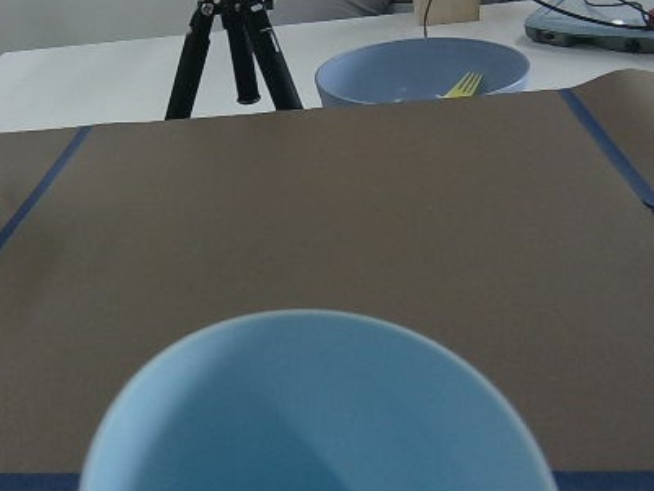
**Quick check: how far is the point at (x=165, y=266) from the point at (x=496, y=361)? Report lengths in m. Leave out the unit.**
0.194

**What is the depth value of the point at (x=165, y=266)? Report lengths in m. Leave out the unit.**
0.437

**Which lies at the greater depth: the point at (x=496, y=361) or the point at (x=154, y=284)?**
point at (x=154, y=284)

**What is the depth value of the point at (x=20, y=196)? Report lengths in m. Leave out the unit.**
0.532

